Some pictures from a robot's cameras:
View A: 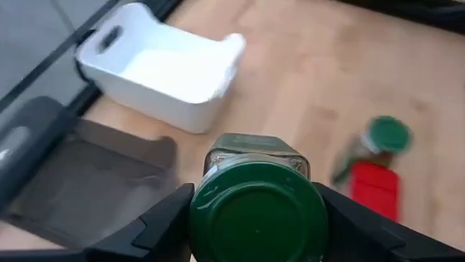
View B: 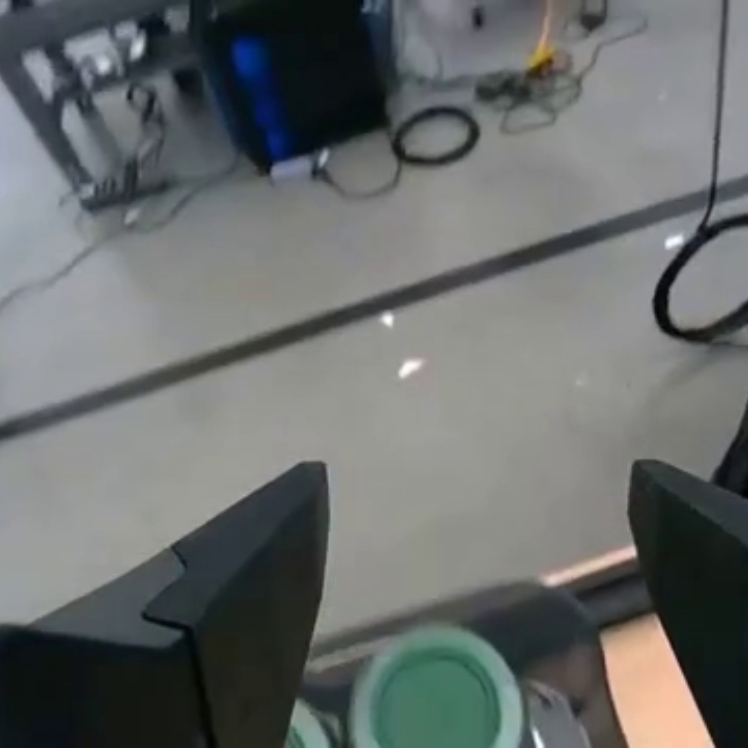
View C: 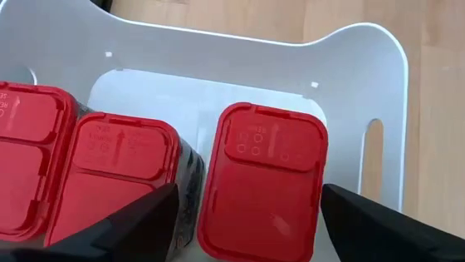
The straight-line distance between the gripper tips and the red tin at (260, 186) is 0.3 inches.
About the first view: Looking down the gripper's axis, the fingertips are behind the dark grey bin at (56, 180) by 8.6 inches.
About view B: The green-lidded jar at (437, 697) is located 3.5 inches from the end effector's fingertips.
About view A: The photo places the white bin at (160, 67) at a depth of 17.6 inches.
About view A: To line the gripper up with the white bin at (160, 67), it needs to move 4.6 inches left.
